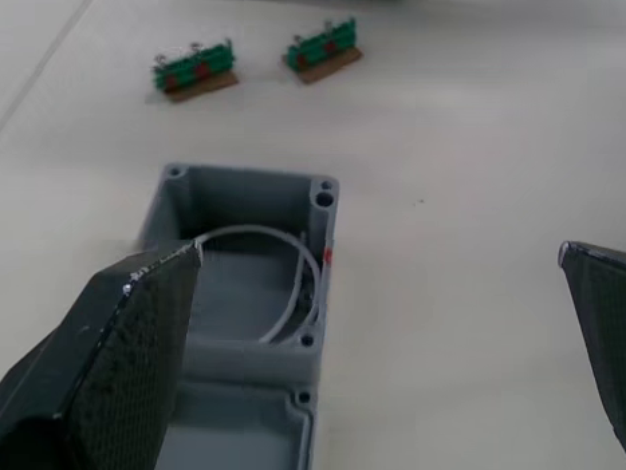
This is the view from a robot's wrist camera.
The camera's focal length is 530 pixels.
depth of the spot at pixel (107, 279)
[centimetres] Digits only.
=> 7.4
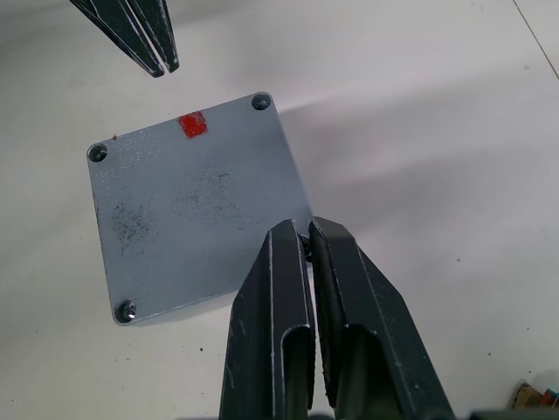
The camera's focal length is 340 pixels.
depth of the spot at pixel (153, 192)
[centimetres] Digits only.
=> 11.9
